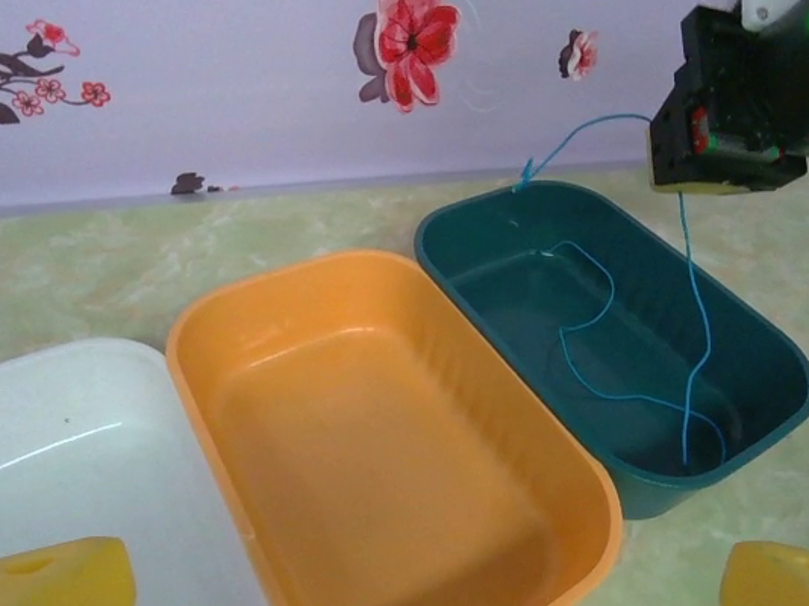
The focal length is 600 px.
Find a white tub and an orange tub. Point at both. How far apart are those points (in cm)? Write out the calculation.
White tub: pixel (41, 441), depth ≈ 33.5 cm
Orange tub: pixel (391, 487), depth ≈ 34.0 cm
Difference in the image plane ≈ 20.1 cm
Depth difference = 34.0 − 33.5 = 0.5 cm
Straight-line distance = √(difference in the image plane² + depth difference²) = √(20.1² + 0.5²) = 20.1 cm
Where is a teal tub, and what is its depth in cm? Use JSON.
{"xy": [784, 396], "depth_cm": 34.9}
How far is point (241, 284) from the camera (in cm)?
35.1
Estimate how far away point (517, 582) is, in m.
0.309
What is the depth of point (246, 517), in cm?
25.7
